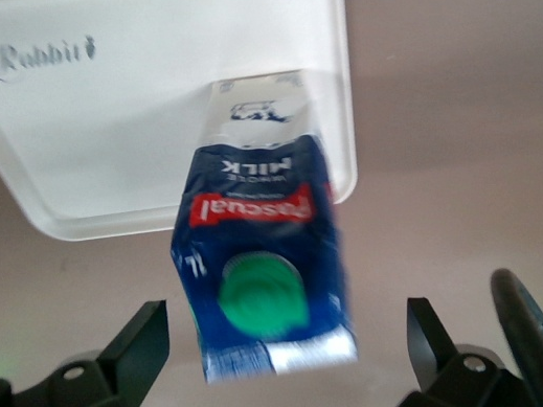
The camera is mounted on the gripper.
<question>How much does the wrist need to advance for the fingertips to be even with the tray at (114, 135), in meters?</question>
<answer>Approximately 0.196 meters.</answer>
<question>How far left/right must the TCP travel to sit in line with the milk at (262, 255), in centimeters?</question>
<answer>Left: 1.0 centimeters.</answer>
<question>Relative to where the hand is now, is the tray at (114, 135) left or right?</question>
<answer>Left.</answer>
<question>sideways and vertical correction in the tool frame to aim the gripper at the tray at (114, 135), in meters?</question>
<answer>Left: 0.161 meters, then up: 0.057 meters.</answer>
